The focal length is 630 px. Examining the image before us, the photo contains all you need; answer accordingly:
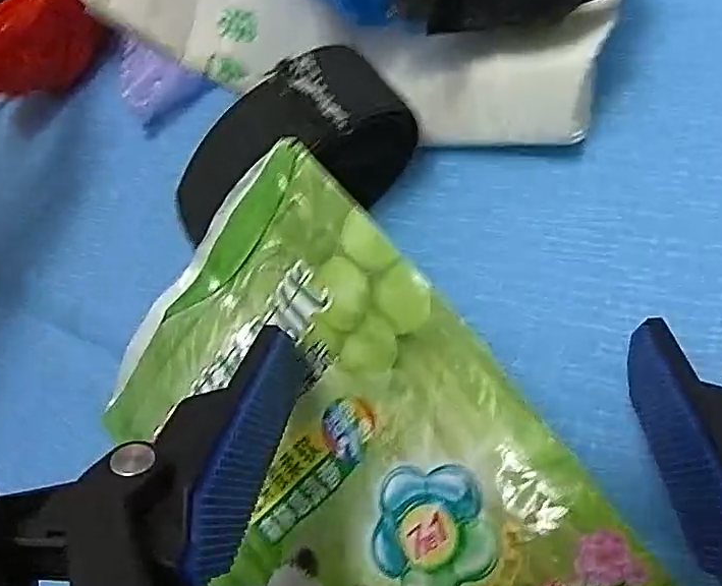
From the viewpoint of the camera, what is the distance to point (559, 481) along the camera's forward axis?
0.314 ft

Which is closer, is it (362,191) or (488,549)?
(488,549)

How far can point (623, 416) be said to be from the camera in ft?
0.379

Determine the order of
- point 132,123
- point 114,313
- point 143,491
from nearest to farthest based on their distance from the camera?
point 143,491 < point 114,313 < point 132,123

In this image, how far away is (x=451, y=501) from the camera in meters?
0.104

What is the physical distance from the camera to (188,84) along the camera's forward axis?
201 millimetres

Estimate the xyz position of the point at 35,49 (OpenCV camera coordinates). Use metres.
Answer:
(-0.140, -0.093, 0.221)

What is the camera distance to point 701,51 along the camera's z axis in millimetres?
129

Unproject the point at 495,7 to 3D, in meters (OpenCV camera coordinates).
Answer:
(0.028, -0.061, 0.122)

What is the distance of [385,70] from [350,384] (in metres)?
0.078

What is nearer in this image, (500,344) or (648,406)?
(648,406)

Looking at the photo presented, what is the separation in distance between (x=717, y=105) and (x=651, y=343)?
0.217 ft

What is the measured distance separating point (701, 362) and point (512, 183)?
60 millimetres

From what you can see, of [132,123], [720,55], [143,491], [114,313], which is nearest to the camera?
[143,491]

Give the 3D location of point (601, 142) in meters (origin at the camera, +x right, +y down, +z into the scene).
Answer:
(0.055, -0.034, 0.134)

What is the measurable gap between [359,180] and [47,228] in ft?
0.470

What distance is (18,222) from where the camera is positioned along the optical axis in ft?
0.765

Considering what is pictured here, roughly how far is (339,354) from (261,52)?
8.1 centimetres

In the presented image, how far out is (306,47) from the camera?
0.514ft

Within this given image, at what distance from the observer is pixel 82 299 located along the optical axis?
0.197 m

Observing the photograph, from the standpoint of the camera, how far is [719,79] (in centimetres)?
12.5

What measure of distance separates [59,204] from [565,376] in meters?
0.193
